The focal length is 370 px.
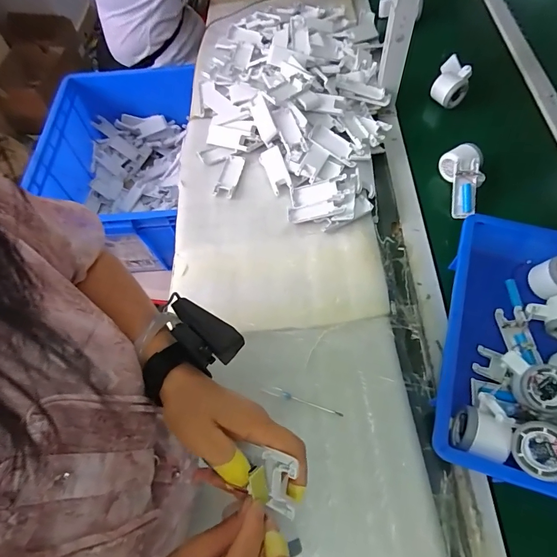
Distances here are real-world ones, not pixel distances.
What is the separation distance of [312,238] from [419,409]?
310mm

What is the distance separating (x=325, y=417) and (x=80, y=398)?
355 millimetres

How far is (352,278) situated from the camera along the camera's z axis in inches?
23.47

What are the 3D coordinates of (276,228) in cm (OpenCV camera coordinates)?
(-0.4, -8.9, 66.4)

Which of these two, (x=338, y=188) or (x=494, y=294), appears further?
(x=338, y=188)

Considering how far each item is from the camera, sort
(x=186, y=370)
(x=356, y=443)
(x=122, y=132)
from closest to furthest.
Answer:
(x=186, y=370) < (x=356, y=443) < (x=122, y=132)

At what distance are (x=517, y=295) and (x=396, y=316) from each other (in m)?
0.187

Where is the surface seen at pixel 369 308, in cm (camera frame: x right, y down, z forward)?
(14.2, 4.6, 57.9)

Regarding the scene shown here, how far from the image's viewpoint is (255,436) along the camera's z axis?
28.8 centimetres

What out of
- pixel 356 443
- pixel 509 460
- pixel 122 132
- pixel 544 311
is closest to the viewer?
pixel 509 460

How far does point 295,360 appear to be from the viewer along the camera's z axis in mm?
561

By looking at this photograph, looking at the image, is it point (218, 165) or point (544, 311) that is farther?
point (218, 165)

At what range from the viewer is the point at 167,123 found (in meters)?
1.090

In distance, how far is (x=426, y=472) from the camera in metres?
0.482

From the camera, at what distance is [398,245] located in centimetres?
64.4

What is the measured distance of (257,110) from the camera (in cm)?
73.6

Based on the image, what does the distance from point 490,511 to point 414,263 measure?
356 mm

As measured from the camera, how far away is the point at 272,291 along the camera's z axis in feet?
1.987

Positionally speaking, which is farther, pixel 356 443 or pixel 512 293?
pixel 512 293

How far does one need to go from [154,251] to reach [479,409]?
72.5 cm

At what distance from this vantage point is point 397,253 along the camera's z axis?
640 millimetres

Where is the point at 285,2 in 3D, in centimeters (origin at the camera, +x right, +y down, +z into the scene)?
(1.8, -70.1, 94.6)

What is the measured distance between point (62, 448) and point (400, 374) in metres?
0.434
